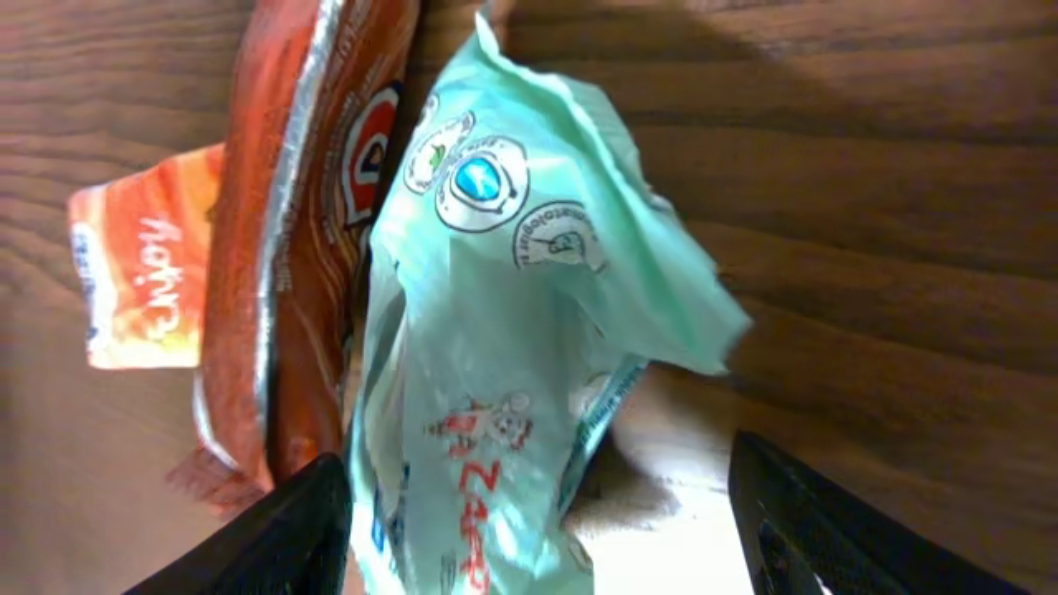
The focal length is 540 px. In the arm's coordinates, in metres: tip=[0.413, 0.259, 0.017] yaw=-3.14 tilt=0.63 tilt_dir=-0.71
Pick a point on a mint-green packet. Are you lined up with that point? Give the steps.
Mint-green packet: pixel (495, 331)
Spot straight below the gripper: (523, 492)
Offset right in the picture ~ 0.003 m
Offset up in the picture ~ 0.030 m
Picture right, in the arm's axes = (cos(yaw), sin(yaw)) = (cos(-3.14), sin(-3.14)) = (-1.000, -0.002)
Picture up, in the arm's axes = (-sin(yaw), cos(yaw)) = (0.002, -1.000)
Move = offset right * picture right + offset up * picture up = 0.003 * (-1.000, -0.002) + 0.030 * (0.002, -1.000) = (-0.003, -0.030) m
Target = tip + move = (0.413, 0.259) + (-0.003, -0.030) = (0.410, 0.229) m
Length of the move = sqrt((-0.003)**2 + (-0.030)**2) = 0.030 m
Lined up (within 0.02 m)? 0.030 >= 0.02, so no
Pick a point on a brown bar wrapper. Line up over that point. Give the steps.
Brown bar wrapper: pixel (298, 248)
Spot straight below the gripper: (523, 492)
Offset right in the picture ~ -0.037 m
Offset up in the picture ~ 0.043 m
Picture right, in the arm's axes = (cos(yaw), sin(yaw)) = (cos(-3.14), sin(-3.14)) = (-1.000, -0.002)
Picture up, in the arm's axes = (-sin(yaw), cos(yaw)) = (0.002, -1.000)
Move = offset right * picture right + offset up * picture up = -0.037 * (-1.000, -0.002) + 0.043 * (0.002, -1.000) = (0.037, -0.043) m
Target = tip + move = (0.413, 0.259) + (0.037, -0.043) = (0.450, 0.216) m
Length of the move = sqrt(0.037**2 + (-0.043)**2) = 0.057 m
Lined up before the move (within 0.02 m)? 0.057 >= 0.02, so no
